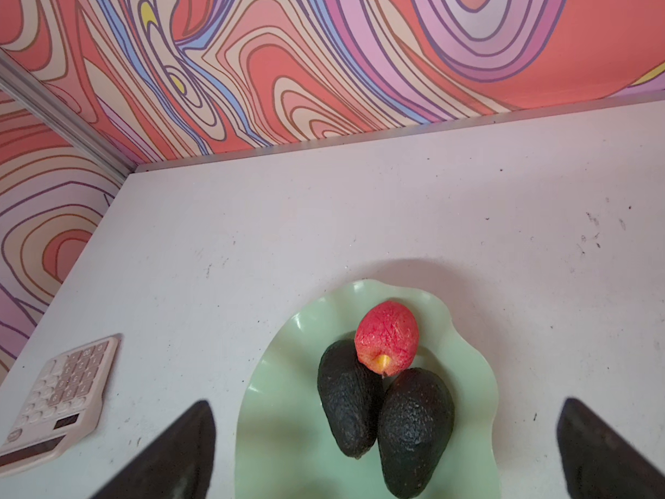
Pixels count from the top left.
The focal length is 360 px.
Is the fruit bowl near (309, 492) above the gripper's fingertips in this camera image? Nope.
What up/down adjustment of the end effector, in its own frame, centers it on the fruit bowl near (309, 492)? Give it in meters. The gripper's vertical error to the fruit bowl near (309, 492), expressed in its own frame, is 0.265 m down.
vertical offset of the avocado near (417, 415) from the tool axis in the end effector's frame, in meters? The up/down move of the end effector in its own frame that lines it up with the avocado near (417, 415) is 0.174 m down.
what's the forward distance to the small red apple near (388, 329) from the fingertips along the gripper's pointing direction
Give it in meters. Roughly 0.172 m.
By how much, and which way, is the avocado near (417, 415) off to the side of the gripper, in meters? Estimate: 0.031 m to the right.
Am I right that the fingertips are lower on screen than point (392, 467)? Nope.
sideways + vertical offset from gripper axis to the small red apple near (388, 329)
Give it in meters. Move 0.009 m to the right and 0.136 m down.
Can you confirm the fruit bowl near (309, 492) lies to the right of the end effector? Nope.
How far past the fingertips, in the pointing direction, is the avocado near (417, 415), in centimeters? Roughly 12.5 cm.
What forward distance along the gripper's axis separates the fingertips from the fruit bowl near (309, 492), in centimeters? 12.2 cm in the pointing direction.
